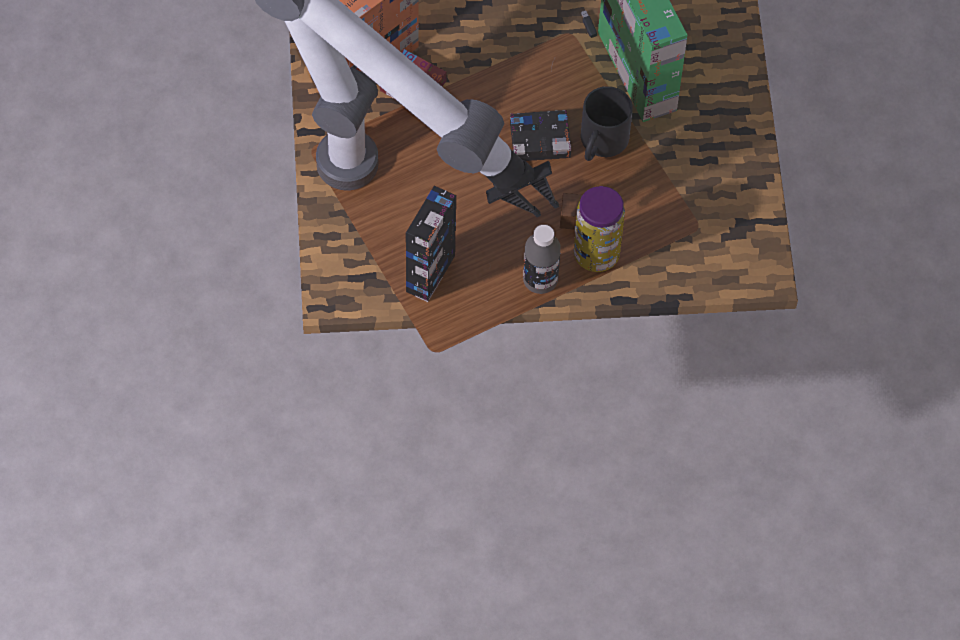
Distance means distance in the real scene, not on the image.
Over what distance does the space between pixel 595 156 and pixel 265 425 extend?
100.6 centimetres

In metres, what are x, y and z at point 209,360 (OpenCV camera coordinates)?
(-0.494, 0.074, 5.610)

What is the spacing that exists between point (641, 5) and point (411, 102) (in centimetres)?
45.7

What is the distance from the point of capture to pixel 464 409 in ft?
18.281

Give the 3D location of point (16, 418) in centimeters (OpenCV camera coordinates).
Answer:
(-83.7, 17.8, 554.7)

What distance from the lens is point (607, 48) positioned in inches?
194.51

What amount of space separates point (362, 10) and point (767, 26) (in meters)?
1.459

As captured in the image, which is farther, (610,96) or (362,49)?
(610,96)

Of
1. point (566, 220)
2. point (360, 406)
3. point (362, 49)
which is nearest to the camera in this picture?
point (362, 49)

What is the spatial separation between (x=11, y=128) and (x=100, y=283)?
1.260ft

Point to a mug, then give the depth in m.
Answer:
(606,122), 4.878 m

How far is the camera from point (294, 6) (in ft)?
14.501

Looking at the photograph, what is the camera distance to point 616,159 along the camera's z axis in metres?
4.851

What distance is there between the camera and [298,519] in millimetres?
5462

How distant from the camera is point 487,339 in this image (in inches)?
222.09

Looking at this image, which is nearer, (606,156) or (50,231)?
(606,156)

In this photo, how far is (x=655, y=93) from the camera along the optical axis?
4820 millimetres

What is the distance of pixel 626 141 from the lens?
15.894ft
